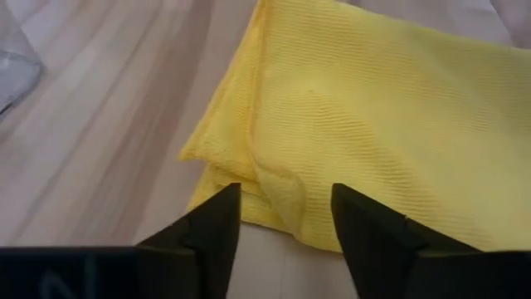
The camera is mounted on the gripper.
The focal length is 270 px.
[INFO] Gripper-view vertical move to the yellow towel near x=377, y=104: up
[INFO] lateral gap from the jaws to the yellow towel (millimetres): right: 51
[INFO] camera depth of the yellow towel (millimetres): 149
